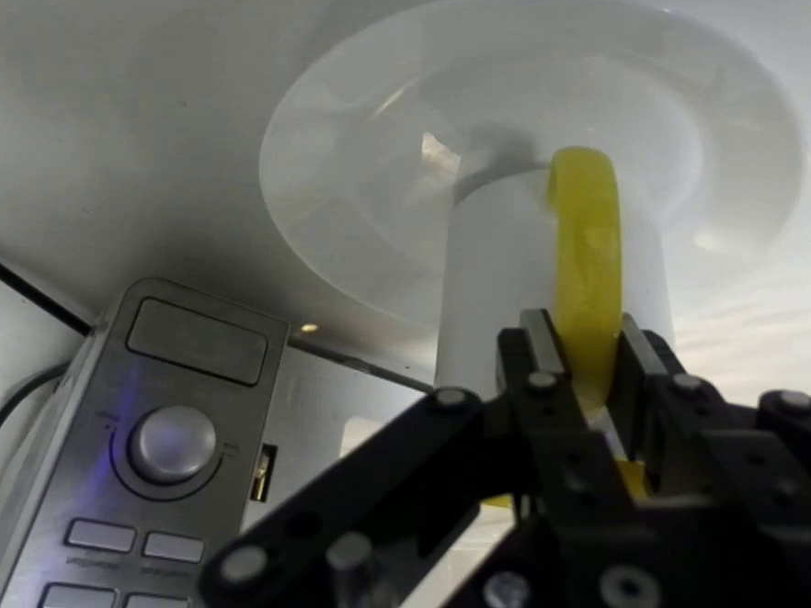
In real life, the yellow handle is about 7.4 centimetres long.
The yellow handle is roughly 1.6 centimetres across.
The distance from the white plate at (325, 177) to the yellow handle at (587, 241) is 10.8 centimetres.
